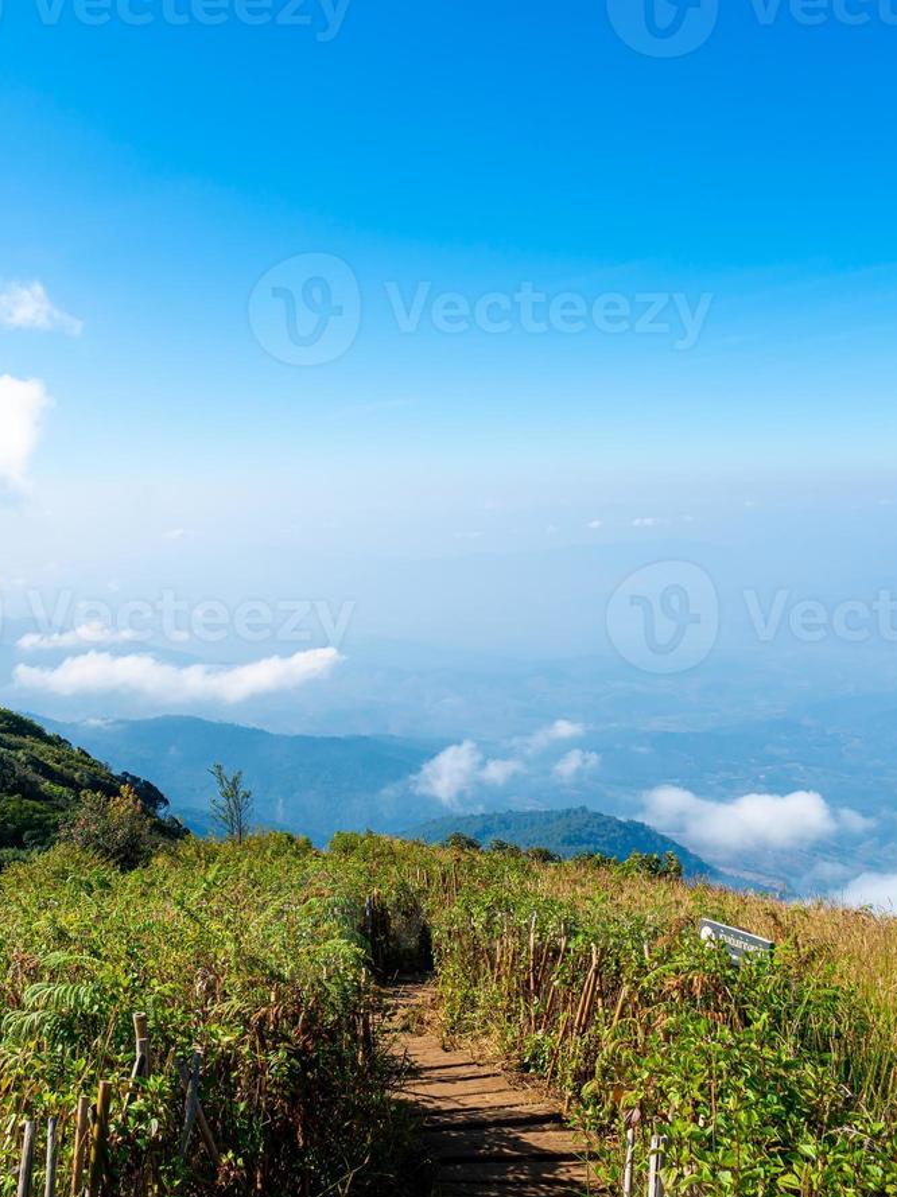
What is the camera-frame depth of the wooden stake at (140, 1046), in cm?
405.1
